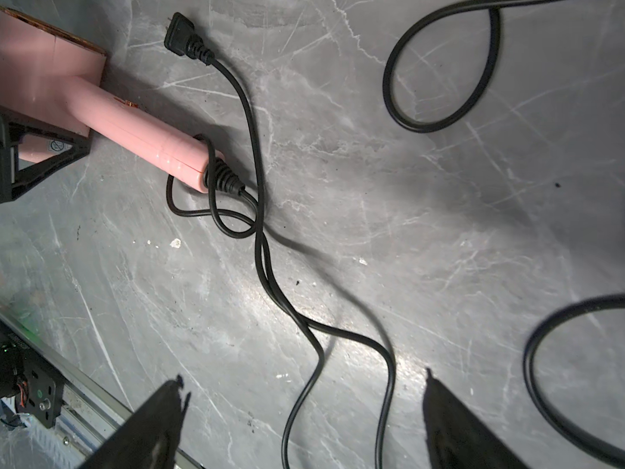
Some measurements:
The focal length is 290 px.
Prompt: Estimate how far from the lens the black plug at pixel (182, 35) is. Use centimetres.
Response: 23 centimetres

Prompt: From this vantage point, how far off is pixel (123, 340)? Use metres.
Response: 0.31 metres

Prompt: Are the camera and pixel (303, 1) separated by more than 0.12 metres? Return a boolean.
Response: true

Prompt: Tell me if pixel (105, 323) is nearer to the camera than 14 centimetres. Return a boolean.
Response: false

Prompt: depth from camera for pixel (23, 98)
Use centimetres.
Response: 23 centimetres

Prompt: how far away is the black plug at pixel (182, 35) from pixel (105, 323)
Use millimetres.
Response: 292 millimetres

